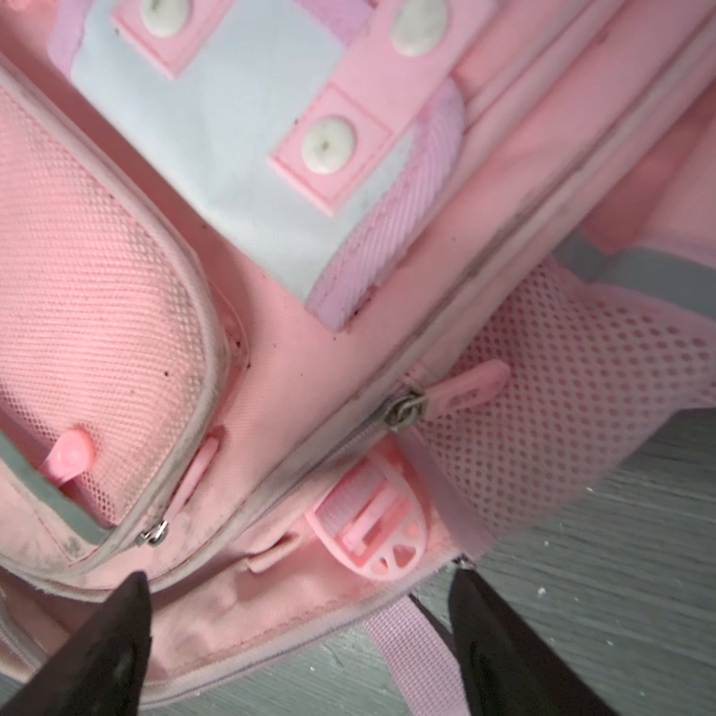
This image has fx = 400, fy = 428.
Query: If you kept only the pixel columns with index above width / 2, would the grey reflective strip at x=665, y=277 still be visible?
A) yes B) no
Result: A
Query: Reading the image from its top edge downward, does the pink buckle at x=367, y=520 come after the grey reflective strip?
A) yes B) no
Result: A
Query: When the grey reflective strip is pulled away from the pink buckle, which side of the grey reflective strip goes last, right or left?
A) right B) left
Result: B
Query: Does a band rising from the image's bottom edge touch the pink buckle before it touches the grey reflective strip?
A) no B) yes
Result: B
